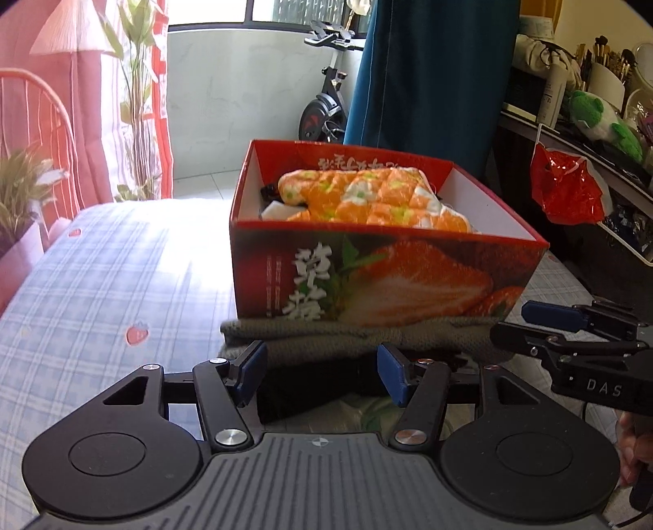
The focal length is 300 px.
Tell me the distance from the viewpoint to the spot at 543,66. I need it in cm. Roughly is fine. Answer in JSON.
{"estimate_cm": 41}
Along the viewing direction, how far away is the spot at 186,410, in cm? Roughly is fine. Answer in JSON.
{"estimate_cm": 22}
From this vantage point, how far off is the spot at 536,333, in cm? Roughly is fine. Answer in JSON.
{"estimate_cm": 15}
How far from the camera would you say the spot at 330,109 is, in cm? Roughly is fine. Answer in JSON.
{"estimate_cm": 151}
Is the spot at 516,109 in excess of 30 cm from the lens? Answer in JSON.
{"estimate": true}
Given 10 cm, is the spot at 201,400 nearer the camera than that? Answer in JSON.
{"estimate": true}
